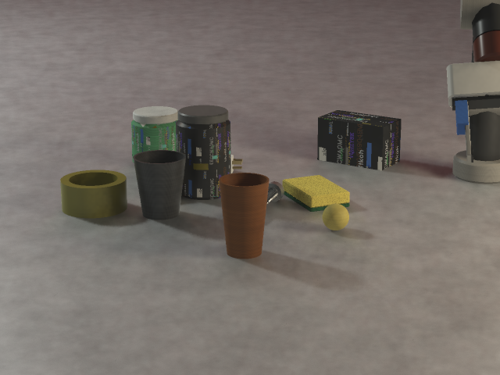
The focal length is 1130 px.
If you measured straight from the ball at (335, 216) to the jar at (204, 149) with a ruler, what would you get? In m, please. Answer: 0.3
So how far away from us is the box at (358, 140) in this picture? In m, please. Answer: 2.0
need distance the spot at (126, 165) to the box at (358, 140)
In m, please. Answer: 0.4
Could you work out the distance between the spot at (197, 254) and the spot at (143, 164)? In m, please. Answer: 0.2
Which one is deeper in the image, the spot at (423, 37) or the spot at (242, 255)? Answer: spot at (423, 37)
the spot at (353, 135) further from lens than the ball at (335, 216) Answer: yep
